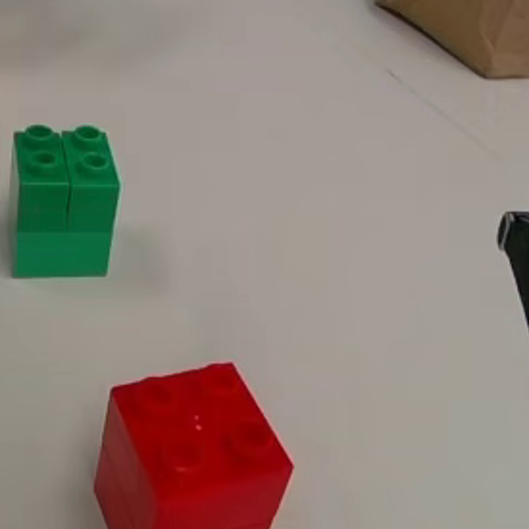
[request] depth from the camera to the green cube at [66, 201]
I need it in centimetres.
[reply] 23.7 cm
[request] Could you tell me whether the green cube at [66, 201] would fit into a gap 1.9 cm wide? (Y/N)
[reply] N
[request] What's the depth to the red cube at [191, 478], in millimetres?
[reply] 153 mm
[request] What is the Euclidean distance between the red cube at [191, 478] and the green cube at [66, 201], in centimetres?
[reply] 10.7 cm
